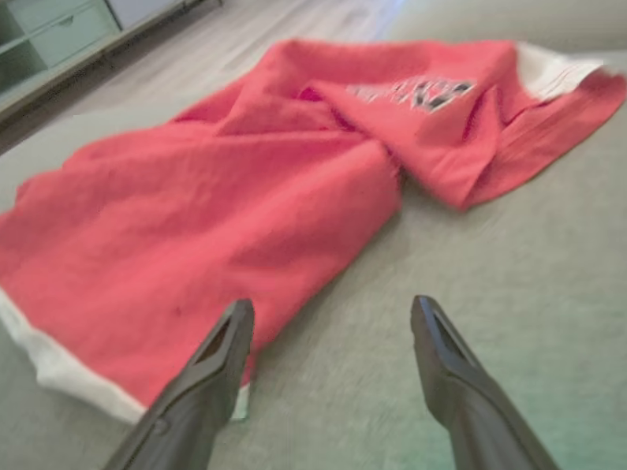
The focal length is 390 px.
1. From this vantage point, how far off is point <56, 35>? A rough figure will do.
About 186 centimeters
2. Which lies at the greater depth: point <333, 107> or point <76, 87>?
Point <76, 87>
3. Is point <139, 55> farther from the camera than point <363, 420>, or is it the other way around?
Point <139, 55>
